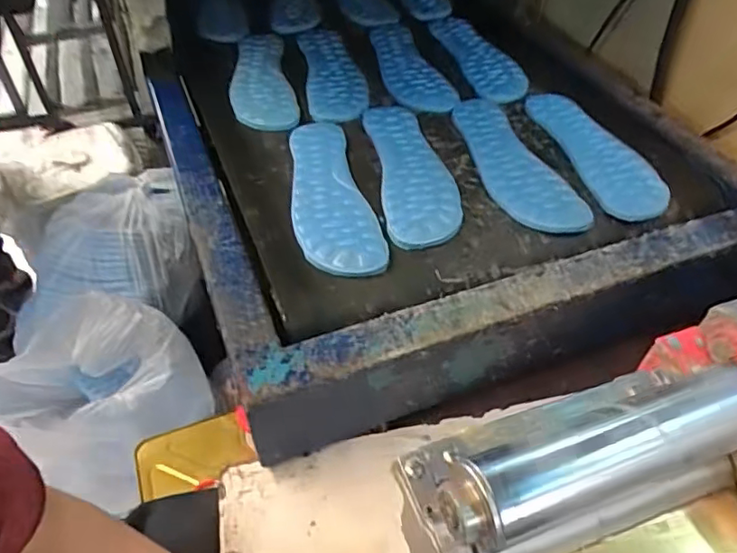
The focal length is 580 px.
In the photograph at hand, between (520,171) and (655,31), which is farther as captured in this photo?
(655,31)

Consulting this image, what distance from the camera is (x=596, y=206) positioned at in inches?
23.70

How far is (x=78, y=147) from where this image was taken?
1276mm

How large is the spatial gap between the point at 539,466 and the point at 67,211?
108.1cm

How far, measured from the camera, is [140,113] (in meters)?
1.762

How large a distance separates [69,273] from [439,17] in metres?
0.768

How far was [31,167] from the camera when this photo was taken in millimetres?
1294

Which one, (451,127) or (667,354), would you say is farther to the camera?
(451,127)

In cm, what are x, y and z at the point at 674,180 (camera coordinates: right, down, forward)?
(34.4, -10.8, 65.4)

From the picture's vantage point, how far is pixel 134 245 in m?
0.974

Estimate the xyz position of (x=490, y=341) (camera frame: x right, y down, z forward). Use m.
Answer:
(0.107, 0.057, 0.508)

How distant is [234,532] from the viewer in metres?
0.478

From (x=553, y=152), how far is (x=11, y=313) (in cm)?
130.4

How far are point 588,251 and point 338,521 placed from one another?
0.338 metres

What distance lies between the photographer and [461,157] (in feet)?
2.183

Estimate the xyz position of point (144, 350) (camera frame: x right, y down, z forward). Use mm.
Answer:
(-341, 112, 886)

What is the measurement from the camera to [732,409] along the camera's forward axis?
27.6 cm

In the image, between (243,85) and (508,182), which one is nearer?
(508,182)

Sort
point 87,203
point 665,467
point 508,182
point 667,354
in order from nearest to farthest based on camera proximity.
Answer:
point 665,467 < point 667,354 < point 508,182 < point 87,203

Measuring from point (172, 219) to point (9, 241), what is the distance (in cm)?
66.7

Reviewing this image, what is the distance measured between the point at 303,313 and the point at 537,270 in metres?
0.219

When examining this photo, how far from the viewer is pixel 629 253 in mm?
556

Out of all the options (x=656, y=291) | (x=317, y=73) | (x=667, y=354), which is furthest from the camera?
(x=317, y=73)
